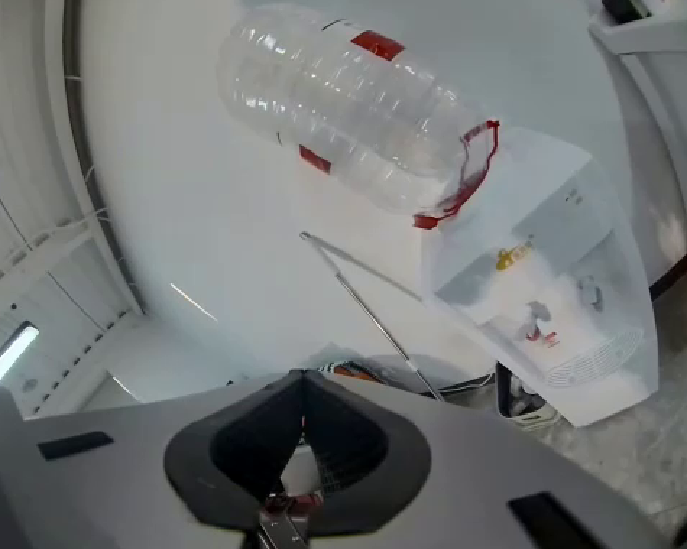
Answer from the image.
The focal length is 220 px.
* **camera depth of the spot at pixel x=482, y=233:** 269 millimeters
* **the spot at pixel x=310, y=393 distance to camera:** 99 millimeters
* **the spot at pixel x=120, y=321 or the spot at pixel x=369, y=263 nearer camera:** The spot at pixel x=369, y=263
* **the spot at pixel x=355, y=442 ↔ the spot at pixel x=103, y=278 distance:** 3056 millimeters
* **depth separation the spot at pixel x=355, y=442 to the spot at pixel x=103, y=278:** 1497 millimeters
